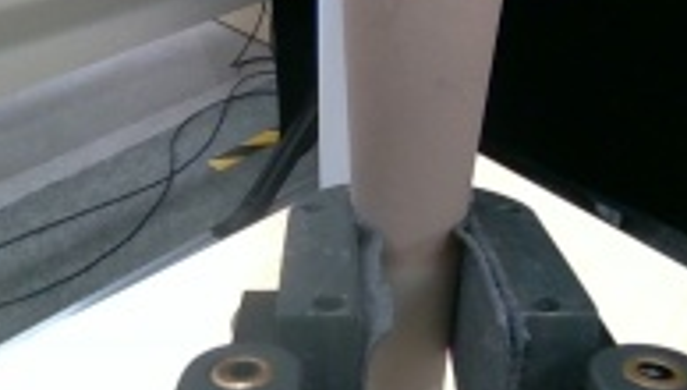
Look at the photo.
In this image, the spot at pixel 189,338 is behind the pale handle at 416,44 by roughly 39.0cm.
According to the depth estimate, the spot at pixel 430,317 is 10.6cm from the camera.
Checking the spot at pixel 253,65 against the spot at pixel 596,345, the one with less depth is the spot at pixel 596,345.
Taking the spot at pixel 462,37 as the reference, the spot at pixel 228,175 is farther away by 175.1cm.
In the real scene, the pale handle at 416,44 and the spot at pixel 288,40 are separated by 138.1cm, point to point.
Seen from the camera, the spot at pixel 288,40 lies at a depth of 143.1cm.
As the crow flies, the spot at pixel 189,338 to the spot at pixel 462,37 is 41.8cm.
